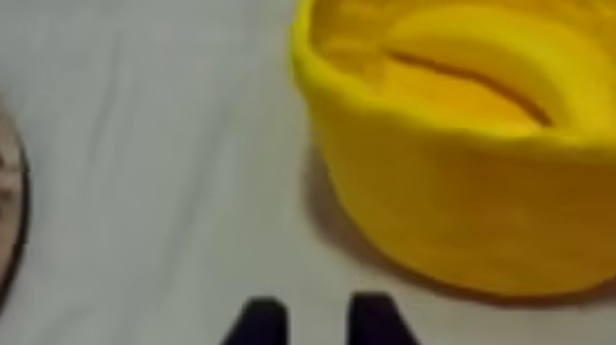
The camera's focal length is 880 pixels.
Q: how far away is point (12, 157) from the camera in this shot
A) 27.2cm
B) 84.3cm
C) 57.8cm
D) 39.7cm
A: D
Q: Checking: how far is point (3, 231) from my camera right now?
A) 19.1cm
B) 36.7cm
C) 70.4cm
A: B
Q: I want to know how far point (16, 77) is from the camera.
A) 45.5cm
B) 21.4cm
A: A
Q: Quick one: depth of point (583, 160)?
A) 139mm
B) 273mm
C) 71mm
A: B
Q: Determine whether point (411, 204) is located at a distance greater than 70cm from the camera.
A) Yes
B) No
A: B
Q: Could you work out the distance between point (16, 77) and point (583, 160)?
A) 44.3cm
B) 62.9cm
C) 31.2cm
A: C
